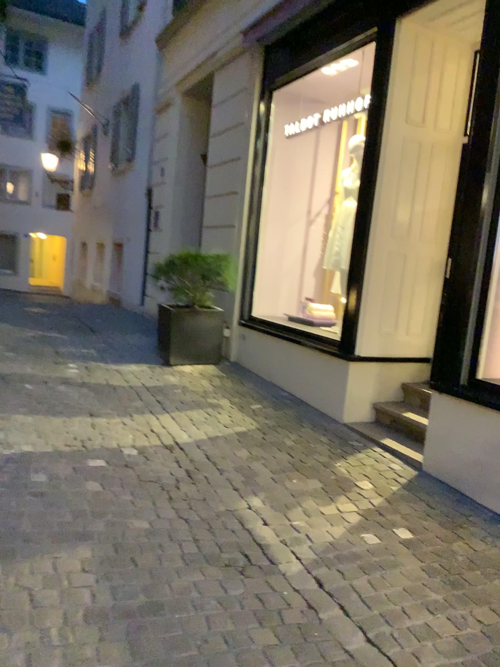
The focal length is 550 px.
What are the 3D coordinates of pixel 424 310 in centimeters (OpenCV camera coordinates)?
(152, -14, 477)

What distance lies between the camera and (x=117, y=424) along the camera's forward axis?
385 cm

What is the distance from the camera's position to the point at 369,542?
269 centimetres

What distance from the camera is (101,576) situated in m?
2.12

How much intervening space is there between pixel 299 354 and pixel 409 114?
2.16 m

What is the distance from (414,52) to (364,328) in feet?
7.13

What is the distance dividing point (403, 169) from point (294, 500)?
2.77 m

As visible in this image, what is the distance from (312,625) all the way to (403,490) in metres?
1.39

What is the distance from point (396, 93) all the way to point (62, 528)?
381 cm

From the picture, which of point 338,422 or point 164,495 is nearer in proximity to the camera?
point 164,495

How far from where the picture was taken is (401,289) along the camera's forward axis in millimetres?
4578

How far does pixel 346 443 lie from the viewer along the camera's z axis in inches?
157

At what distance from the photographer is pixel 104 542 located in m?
2.35

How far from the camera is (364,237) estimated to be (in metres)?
4.33

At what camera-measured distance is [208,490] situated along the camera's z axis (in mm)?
3076

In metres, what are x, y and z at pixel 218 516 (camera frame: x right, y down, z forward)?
(-0.15, 0.96, 2.79)

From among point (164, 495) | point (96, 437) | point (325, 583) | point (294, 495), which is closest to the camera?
point (325, 583)

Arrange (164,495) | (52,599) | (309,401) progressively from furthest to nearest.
1. (309,401)
2. (164,495)
3. (52,599)

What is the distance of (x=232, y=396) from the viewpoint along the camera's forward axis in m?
4.98

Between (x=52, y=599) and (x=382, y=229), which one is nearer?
(x=52, y=599)

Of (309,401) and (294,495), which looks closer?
(294,495)

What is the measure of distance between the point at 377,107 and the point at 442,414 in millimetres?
2390

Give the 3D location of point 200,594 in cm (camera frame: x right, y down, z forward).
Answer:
(-19, 103, 213)
